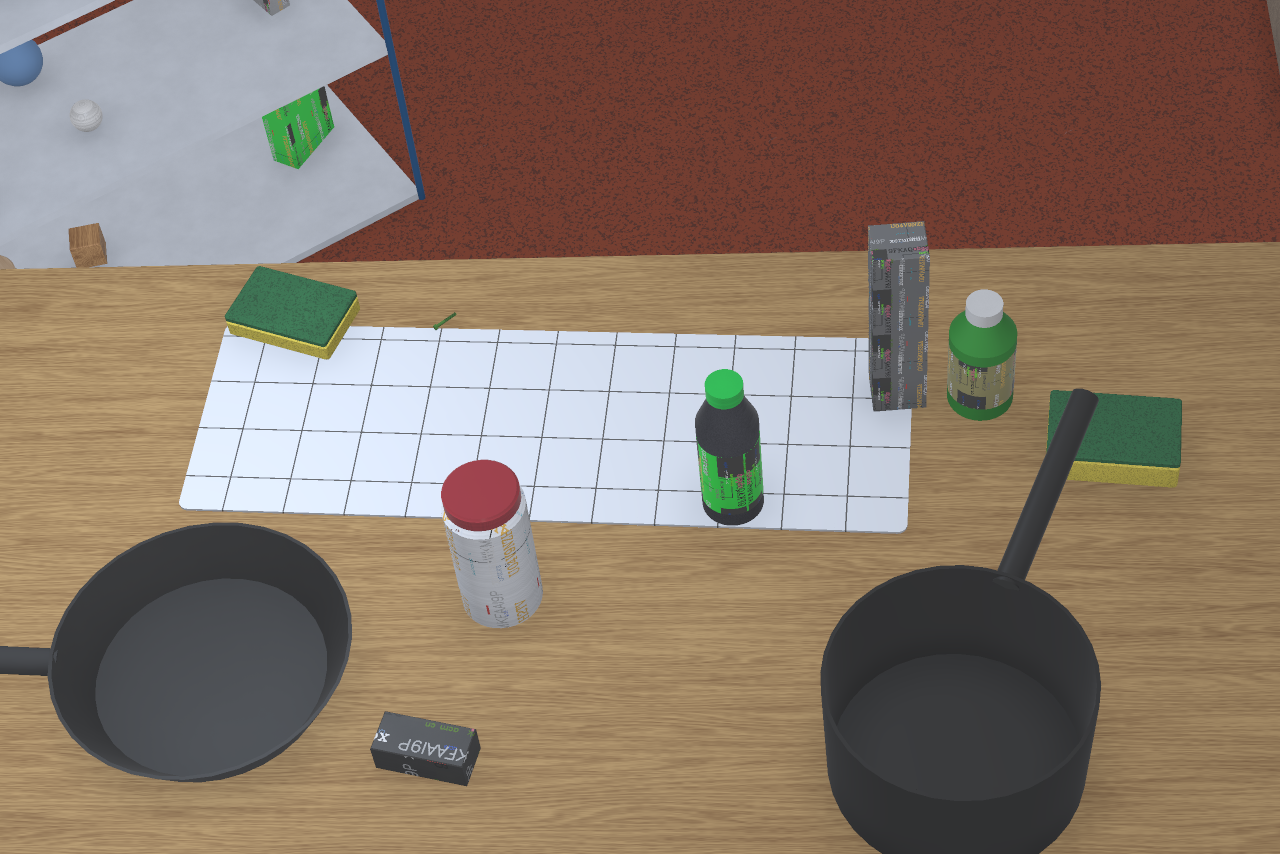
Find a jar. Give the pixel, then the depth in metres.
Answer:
[491, 543], 1.833 metres

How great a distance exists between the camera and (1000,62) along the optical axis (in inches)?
131.26

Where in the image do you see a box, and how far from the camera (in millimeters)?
(425, 748), 1830 millimeters

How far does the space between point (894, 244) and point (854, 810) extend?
1.463 feet

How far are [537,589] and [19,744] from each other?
0.424 metres

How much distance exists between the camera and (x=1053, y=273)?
211.9cm

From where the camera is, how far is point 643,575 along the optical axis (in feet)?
6.400

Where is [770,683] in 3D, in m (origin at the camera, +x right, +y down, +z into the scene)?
(0.101, 0.199, 1.877)

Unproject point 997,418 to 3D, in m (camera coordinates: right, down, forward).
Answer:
(0.300, -0.007, 2.023)

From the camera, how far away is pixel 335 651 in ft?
6.243

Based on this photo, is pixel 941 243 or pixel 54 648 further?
pixel 941 243

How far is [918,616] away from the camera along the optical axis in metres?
1.834

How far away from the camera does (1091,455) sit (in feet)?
6.398

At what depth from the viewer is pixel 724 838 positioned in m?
1.796

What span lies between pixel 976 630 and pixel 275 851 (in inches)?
21.96

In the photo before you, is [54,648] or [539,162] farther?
[539,162]

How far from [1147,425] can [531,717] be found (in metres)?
0.554

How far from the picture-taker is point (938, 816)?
169.3 centimetres
